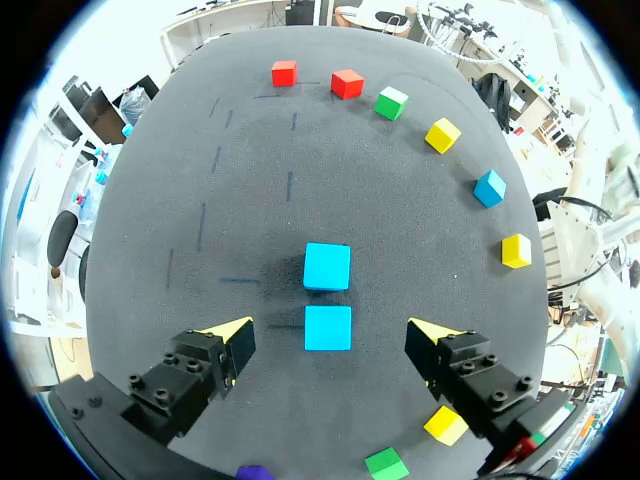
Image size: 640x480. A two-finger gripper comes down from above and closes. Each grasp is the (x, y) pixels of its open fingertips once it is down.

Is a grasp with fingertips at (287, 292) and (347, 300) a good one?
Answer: No

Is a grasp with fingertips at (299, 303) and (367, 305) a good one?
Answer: No

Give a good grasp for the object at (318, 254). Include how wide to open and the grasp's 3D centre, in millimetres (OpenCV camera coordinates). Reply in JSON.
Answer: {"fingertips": [[291, 269], [358, 272]], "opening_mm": 52, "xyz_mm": [-3, 20, 163]}

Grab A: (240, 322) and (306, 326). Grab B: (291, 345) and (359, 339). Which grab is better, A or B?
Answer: B

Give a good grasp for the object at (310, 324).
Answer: [[291, 323], [359, 323]]

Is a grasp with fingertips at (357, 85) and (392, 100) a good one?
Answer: No

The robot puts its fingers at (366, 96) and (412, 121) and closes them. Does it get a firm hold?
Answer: Yes

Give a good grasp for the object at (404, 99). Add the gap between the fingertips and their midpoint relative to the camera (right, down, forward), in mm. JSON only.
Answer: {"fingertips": [[371, 99], [407, 118]], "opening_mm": 53, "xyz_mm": [78, -176, 222]}

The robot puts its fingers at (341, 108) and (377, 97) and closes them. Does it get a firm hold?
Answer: No

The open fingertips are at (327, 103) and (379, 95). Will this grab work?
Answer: No

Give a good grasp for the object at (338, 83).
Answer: [[317, 92], [367, 84]]

